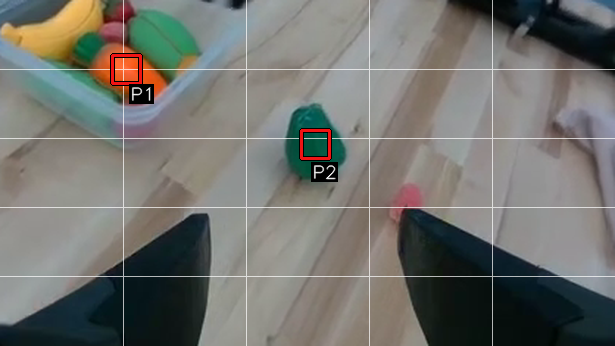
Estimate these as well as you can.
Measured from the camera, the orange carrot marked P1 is 0.378m away.
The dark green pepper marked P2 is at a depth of 0.365m.
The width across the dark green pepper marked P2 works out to 0.044m.
